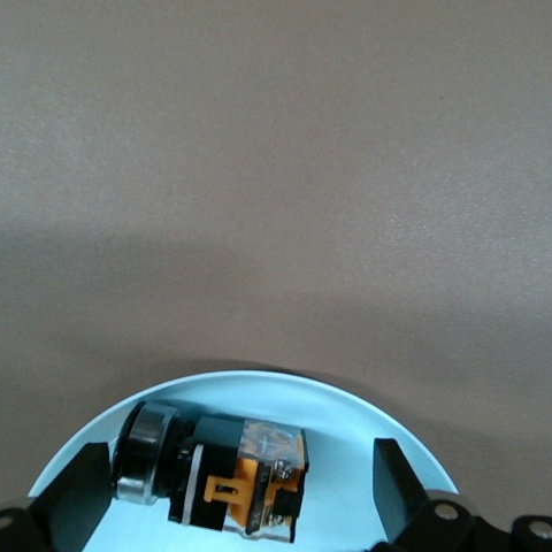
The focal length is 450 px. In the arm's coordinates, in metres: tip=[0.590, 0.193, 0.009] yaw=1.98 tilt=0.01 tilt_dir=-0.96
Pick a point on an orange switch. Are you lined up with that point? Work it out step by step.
Orange switch: pixel (238, 485)
Where the gripper would land: (244, 449)
Offset right in the picture ≈ -0.001 m
Offset up in the picture ≈ -0.006 m
Picture right, in the arm's axes = (cos(yaw), sin(yaw)) = (cos(1.98), sin(1.98)) = (-0.398, 0.917)
Picture up, in the arm's axes = (-sin(yaw), cos(yaw)) = (-0.917, -0.398)
Move = offset right · picture right + offset up · picture up = -0.001 · (-0.398, 0.917) + (-0.006) · (-0.917, -0.398) = (0.006, 0.001) m
Goal = tip + move = (0.590, 0.193) + (0.006, 0.001) = (0.596, 0.194) m
Length of the move = √(0.006² + 0.001²) = 0.006 m
Lined up (within 0.02 m)? 0.006 < 0.02, so yes
